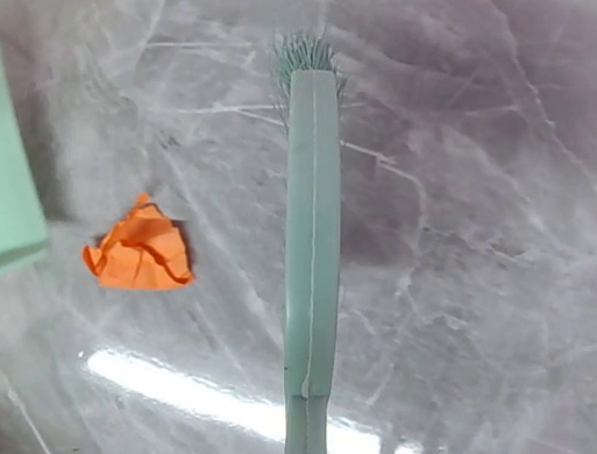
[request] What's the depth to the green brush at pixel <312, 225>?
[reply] 8.6 centimetres
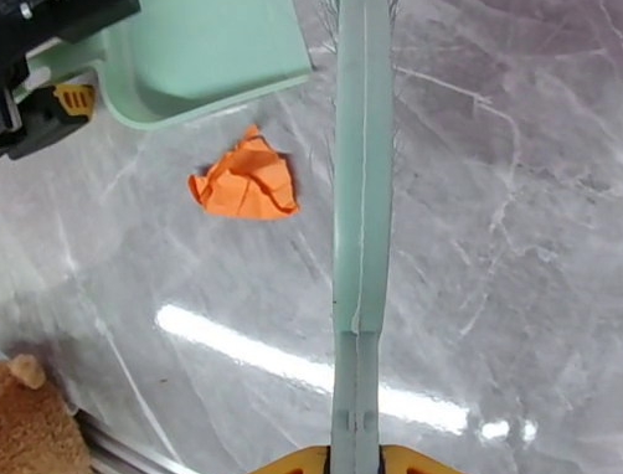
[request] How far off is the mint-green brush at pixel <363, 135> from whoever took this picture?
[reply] 8.4 centimetres
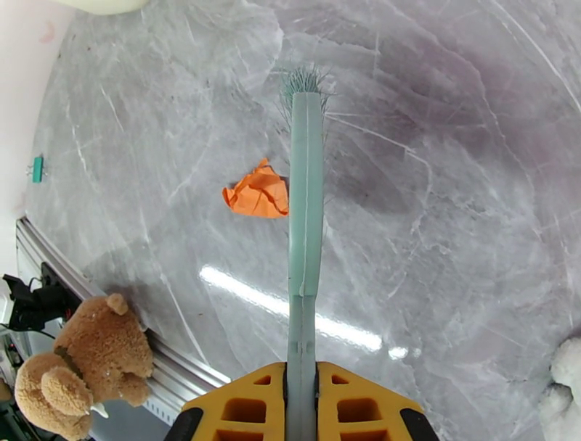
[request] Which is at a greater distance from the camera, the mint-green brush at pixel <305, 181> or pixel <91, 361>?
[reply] pixel <91, 361>
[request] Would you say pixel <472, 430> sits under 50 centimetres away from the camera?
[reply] yes
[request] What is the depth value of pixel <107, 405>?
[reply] 42.8 centimetres
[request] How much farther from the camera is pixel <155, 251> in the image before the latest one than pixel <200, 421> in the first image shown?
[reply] 6.7 centimetres
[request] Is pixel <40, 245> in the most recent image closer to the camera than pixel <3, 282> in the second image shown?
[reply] no
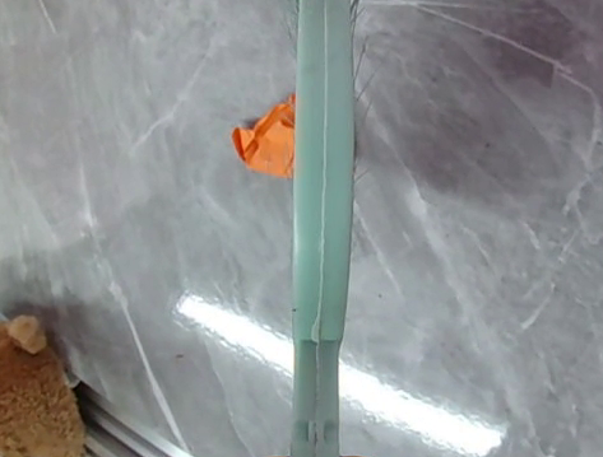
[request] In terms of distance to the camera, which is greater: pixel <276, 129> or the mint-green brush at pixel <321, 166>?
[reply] pixel <276, 129>
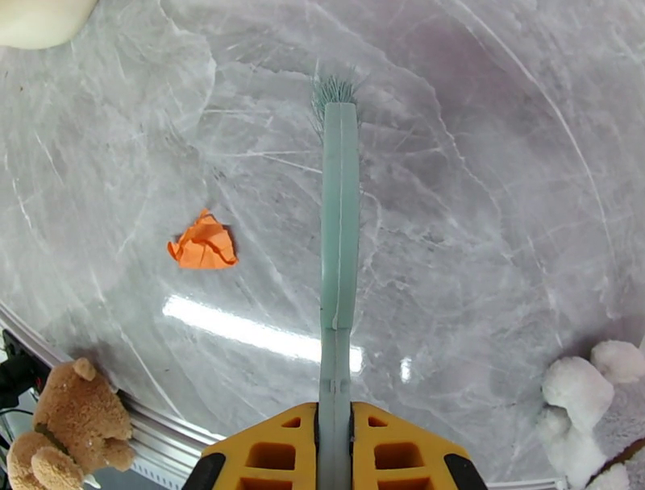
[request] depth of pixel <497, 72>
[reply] 23.8 centimetres
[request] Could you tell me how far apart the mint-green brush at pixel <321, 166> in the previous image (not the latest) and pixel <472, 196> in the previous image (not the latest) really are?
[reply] 18.1 centimetres
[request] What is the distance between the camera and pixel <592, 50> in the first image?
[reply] 21.7 centimetres
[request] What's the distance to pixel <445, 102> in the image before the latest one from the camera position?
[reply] 25.0 centimetres
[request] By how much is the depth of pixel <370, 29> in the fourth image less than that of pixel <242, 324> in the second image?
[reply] 5.6 centimetres
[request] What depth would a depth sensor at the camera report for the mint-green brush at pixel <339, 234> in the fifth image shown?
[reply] 8.4 centimetres
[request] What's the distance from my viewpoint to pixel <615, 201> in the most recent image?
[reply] 23.9 centimetres
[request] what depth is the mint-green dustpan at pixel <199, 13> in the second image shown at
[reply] 30.2 centimetres
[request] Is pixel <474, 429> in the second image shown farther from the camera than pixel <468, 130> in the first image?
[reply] yes
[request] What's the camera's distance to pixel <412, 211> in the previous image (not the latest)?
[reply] 26.1 centimetres
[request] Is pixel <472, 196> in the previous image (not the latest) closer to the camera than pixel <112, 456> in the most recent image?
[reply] yes
